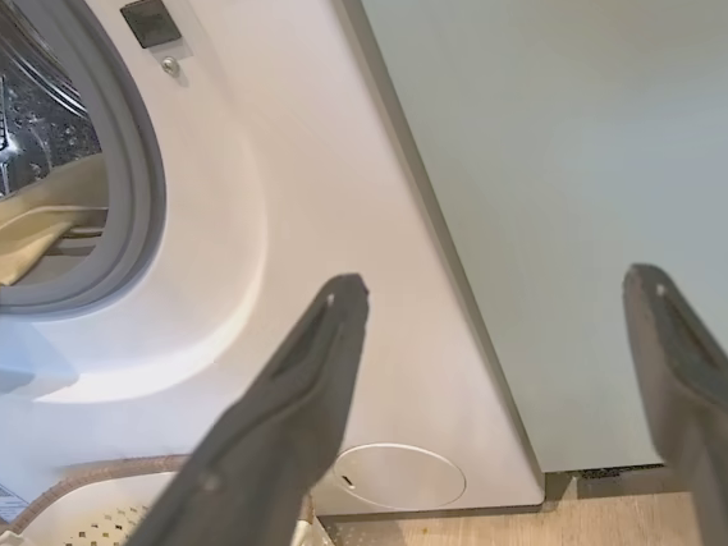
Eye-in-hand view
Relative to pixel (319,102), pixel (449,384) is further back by 133 mm.
